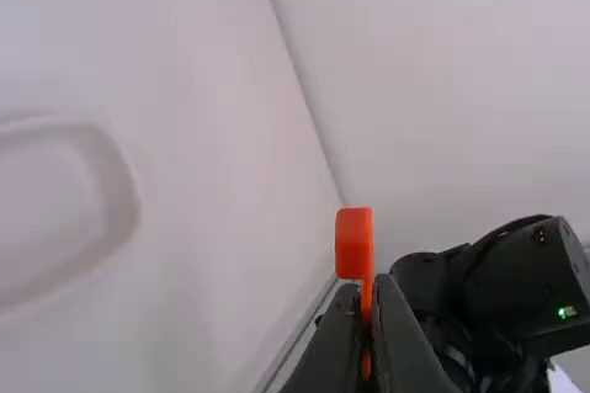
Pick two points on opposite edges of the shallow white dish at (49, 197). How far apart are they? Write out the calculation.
Physical size: about 16.5 cm
Opposite edges: (50, 116), (50, 304)
Size in pixels = 304 - 116 = 188 px
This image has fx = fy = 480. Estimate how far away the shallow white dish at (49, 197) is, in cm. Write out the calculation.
Distance = focal length * physical size / size in pixels = 480 * 16.5 / 188 = 42.1 cm
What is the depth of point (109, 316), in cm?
46.8
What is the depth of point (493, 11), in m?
0.835
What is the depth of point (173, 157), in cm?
60.4
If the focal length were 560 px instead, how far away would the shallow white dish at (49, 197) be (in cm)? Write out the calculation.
Distance = focal length * physical size / size in pixels = 560 * 16.5 / 188 = 49.1 cm
